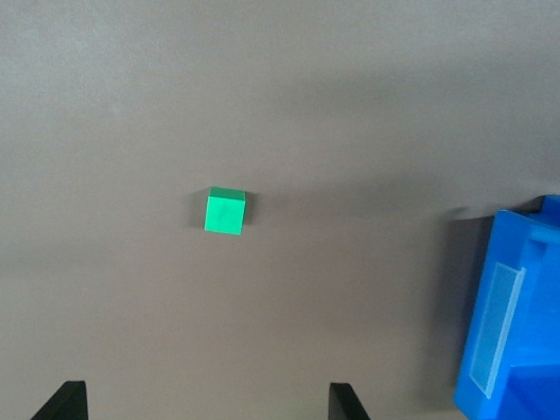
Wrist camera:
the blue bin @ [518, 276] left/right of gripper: right
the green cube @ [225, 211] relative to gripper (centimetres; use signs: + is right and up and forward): [0.1, 8.2, 23.9]
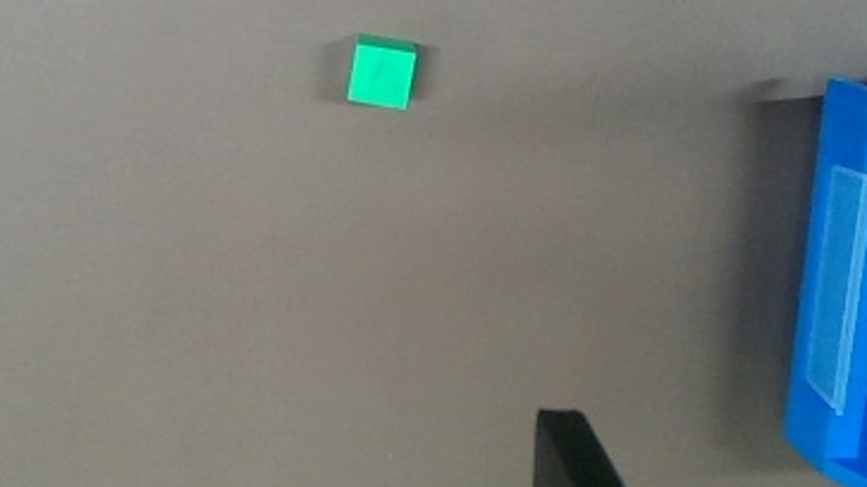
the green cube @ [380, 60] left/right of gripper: right
